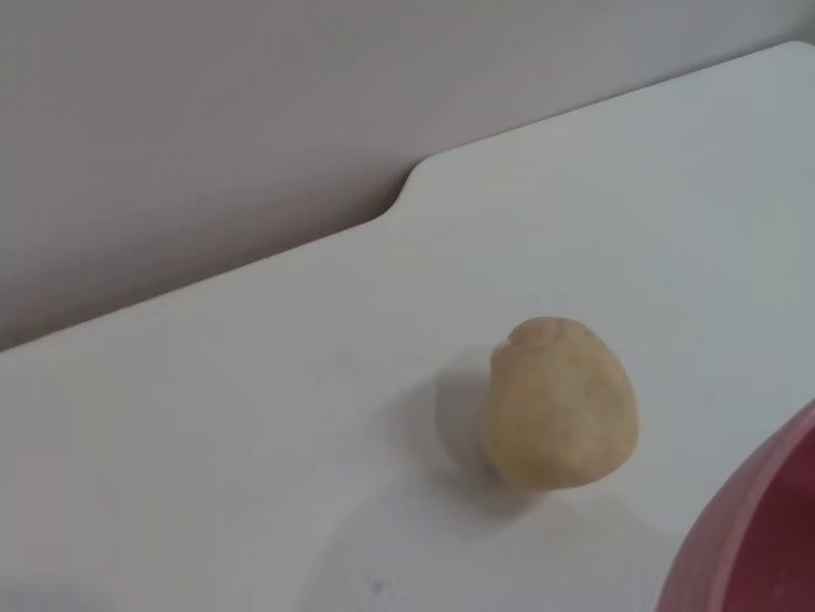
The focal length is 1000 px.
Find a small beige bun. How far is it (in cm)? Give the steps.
Position in the image: (561, 402)
Edge pixels: (559, 317), (559, 489)
Apparent span = 489 - 317 = 172 px
Real span ≈ 6.0 cm
Depth = focal length * real span / apparent span = 1000 * 6.0 / 172 = 34.9 cm
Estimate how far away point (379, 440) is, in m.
0.367
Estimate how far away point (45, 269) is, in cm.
36.7
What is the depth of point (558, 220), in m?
0.489
